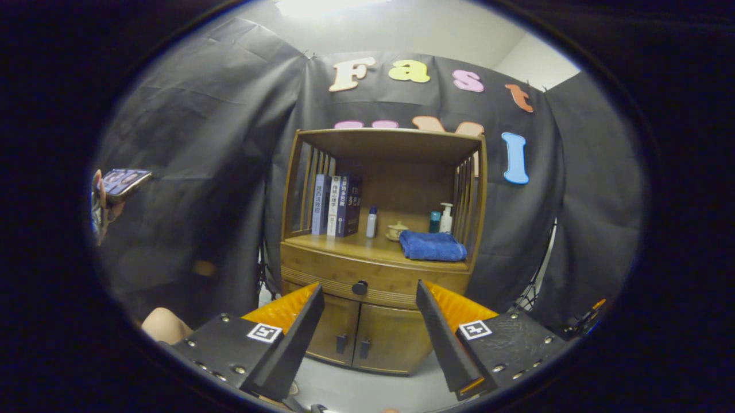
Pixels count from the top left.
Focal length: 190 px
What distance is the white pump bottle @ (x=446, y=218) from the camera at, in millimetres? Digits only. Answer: 675
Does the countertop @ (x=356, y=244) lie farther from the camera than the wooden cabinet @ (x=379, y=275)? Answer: Yes.
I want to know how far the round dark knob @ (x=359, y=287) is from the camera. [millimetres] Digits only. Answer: 428
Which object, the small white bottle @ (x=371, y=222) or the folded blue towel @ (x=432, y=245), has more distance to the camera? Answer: small white bottle
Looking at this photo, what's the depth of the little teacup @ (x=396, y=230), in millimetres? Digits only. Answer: 691
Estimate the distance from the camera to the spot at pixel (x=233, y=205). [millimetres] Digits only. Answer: 635
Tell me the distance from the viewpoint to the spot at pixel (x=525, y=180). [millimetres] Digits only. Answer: 718
